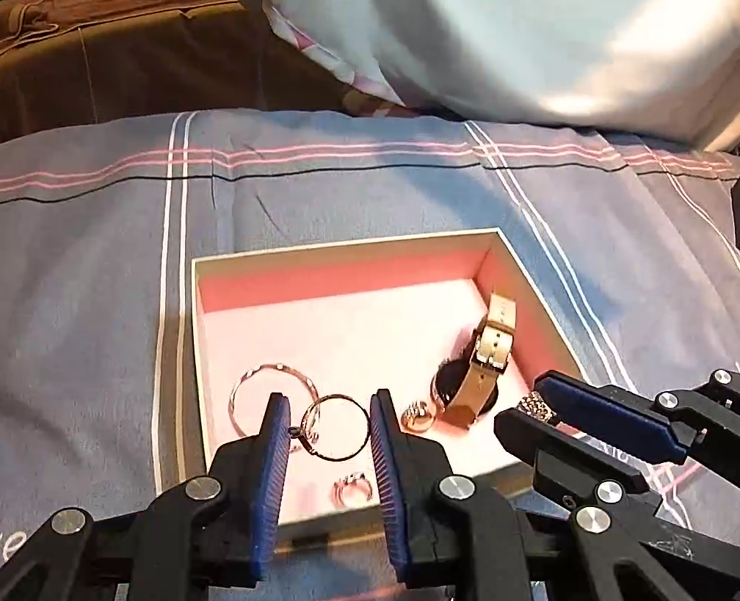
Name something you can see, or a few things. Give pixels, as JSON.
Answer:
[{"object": "fine gold wire hoop ring", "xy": [332, 452]}]

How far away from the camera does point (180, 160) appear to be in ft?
1.136

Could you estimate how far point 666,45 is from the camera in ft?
1.308

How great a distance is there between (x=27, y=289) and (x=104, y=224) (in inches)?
3.11

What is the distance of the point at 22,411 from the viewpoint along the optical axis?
0.200 meters

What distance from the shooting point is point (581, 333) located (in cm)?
32.2

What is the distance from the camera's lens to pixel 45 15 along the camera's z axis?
27.40 inches

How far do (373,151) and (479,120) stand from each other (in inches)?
8.40

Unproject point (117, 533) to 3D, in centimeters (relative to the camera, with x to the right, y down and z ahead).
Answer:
(-4.3, 4.2, 6.3)

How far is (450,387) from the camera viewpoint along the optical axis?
0.258 m

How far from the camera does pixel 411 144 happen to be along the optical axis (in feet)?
1.369

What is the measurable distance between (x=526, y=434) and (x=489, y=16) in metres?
0.457

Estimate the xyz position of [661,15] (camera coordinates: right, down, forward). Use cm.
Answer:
(36.0, -33.3, 37.2)

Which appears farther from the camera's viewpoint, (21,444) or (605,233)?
(605,233)

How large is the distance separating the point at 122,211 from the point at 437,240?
0.777ft

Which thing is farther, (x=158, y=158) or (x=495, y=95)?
(x=495, y=95)

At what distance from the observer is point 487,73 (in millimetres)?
463
